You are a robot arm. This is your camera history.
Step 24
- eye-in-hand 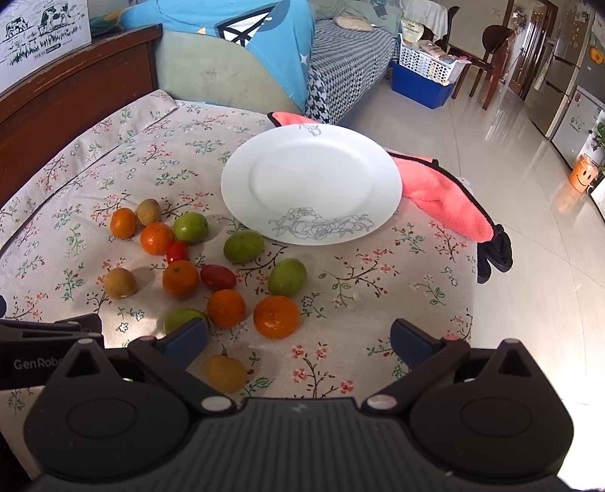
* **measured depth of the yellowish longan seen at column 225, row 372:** 173 millimeters
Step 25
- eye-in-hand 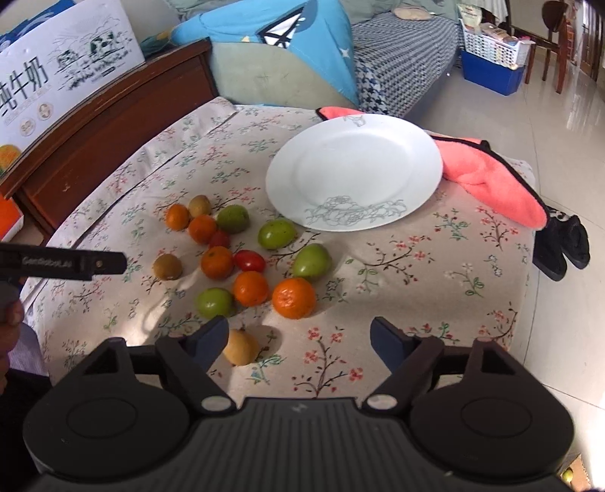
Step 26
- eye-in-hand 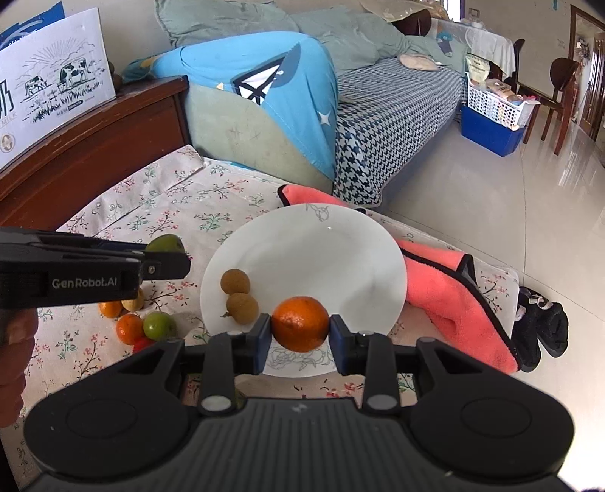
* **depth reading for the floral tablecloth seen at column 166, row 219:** 385 millimeters
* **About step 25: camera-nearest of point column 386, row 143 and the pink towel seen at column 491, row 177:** the pink towel seen at column 491, row 177
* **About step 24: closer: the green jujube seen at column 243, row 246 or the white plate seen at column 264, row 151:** the green jujube
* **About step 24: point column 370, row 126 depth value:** 1130 millimeters
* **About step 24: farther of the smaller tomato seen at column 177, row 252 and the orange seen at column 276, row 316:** the smaller tomato
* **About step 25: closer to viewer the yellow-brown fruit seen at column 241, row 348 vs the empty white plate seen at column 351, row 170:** the yellow-brown fruit
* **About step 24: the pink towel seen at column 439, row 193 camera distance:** 297 millimeters
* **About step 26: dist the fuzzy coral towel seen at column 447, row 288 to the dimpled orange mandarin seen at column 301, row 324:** 165 millimeters
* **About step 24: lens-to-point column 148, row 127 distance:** 413 millimeters
